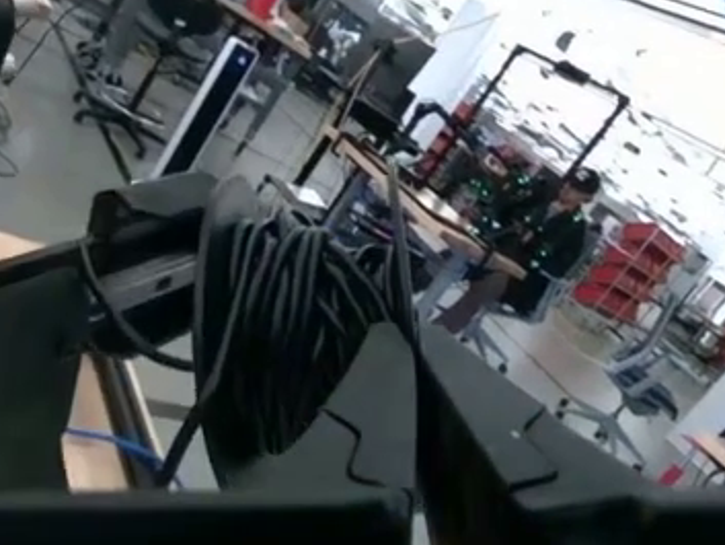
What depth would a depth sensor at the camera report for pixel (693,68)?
4441 mm.

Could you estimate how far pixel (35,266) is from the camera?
159 mm.

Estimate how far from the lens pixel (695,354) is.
4665 mm.

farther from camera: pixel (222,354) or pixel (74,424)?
Pixel (74,424).

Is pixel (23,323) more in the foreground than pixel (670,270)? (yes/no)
Yes.

